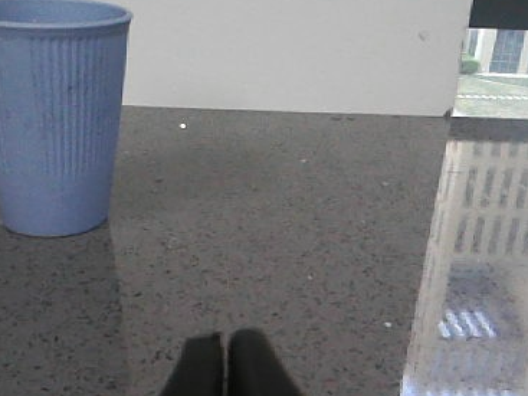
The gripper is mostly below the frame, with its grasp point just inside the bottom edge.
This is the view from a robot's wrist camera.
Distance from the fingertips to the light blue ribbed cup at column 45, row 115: 225 mm.
